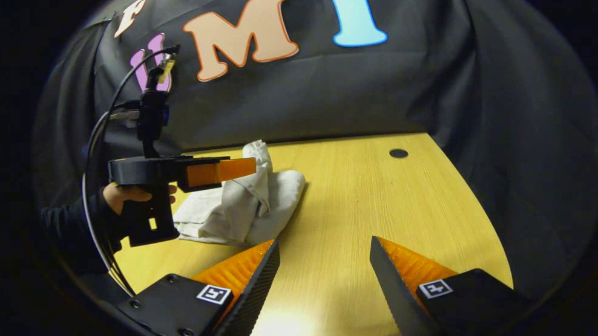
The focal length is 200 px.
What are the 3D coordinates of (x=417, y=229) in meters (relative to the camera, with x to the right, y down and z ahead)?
(0.203, 0.126, 0.276)

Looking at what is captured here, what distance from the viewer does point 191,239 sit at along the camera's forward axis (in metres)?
0.374

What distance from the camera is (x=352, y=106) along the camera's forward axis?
0.568 m

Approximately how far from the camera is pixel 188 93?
0.637 metres

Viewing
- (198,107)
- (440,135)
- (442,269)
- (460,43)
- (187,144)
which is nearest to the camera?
(442,269)

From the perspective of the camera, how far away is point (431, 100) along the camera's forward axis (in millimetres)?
478

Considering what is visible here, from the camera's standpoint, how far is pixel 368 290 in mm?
214

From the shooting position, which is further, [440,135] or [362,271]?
[440,135]

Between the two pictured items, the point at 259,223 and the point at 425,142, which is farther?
the point at 425,142

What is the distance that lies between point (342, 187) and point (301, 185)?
3.81 inches

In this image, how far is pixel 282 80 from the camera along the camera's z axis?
0.573 metres

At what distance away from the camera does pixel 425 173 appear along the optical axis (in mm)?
391

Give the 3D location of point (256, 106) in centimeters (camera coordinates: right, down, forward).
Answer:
(-15.5, -24.3, 64.3)

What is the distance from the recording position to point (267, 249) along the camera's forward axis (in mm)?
134

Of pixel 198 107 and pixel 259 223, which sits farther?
pixel 198 107

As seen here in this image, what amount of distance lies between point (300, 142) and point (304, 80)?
0.264 m

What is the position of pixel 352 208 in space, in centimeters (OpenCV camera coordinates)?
(10.6, 9.4, 37.0)

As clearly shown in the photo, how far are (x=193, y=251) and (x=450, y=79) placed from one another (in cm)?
88.7

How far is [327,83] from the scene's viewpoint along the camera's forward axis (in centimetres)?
54.5

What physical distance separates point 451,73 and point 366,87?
0.304 meters

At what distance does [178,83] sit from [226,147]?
0.394 m

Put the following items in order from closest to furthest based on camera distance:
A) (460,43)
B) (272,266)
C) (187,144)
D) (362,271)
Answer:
(272,266) → (362,271) → (460,43) → (187,144)

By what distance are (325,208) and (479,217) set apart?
32.2 cm
